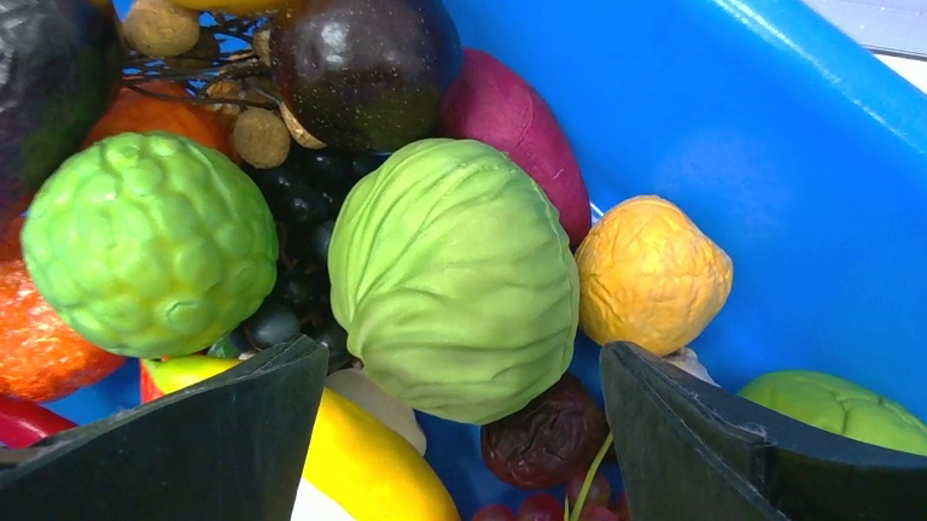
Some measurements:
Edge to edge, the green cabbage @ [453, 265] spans 7.8 centimeters.
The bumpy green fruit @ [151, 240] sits 14.0 centimeters from the camera.
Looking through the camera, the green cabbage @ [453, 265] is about 14.6 centimeters away.
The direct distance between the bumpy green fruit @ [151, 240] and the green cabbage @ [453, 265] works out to 8.2 centimeters.
